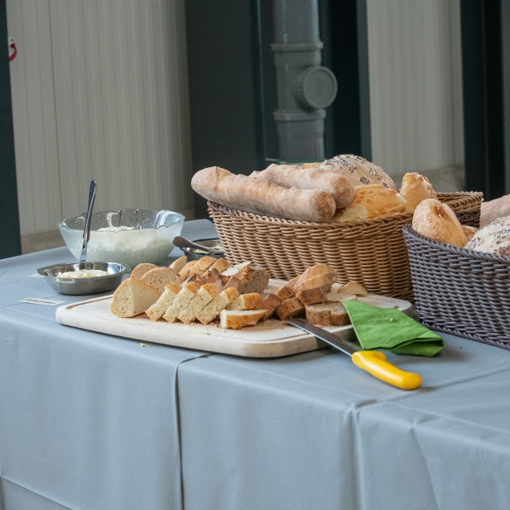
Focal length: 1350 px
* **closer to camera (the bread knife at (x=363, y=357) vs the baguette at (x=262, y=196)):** the bread knife
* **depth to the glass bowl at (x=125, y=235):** 2.42 metres
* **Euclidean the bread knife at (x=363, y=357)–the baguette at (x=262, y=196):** 0.49 metres
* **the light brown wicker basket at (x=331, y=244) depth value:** 2.12 metres
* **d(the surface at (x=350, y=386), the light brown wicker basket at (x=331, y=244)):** 0.41 metres
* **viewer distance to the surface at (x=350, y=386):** 1.76 metres
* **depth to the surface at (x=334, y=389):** 1.75 metres
